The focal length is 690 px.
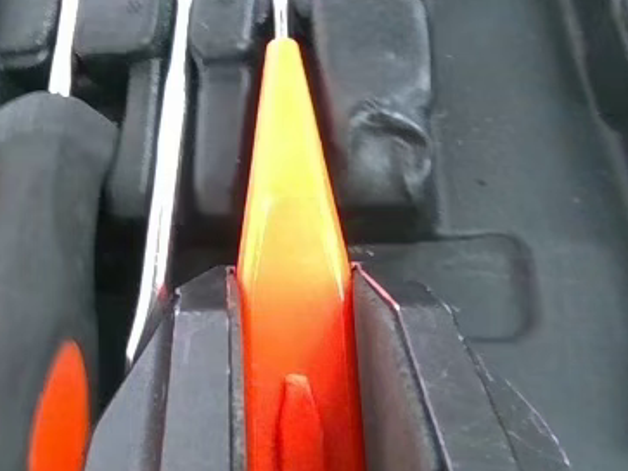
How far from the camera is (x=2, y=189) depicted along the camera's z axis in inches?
4.24

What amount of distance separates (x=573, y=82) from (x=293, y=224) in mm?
67

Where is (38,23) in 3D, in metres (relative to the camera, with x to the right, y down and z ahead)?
(-0.052, -0.041, 0.128)

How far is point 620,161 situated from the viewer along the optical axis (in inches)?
4.86

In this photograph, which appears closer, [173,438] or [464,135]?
[173,438]

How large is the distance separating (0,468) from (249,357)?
3.8 centimetres

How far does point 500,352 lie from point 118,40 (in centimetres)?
8.5

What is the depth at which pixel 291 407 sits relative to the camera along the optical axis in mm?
84

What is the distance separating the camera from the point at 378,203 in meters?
0.110

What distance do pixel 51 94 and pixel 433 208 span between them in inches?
2.68

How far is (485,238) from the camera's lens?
0.402ft

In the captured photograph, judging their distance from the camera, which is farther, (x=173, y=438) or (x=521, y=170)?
(x=521, y=170)

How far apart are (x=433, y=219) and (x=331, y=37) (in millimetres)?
35

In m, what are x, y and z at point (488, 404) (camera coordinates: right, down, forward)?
(0.017, 0.017, 0.070)

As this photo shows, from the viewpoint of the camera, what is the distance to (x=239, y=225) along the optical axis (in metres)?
0.115

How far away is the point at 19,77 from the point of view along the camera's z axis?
0.126 metres

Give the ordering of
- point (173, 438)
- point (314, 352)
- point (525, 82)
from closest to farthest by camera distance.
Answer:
point (173, 438) → point (314, 352) → point (525, 82)

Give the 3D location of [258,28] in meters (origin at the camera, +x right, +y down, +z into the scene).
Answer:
(-0.010, -0.037, 0.122)

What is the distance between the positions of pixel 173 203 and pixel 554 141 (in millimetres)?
69

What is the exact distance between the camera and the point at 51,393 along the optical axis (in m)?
0.096

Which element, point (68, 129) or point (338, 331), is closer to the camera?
point (338, 331)

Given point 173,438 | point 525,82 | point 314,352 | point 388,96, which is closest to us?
point 173,438

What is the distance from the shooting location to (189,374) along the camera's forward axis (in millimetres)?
70
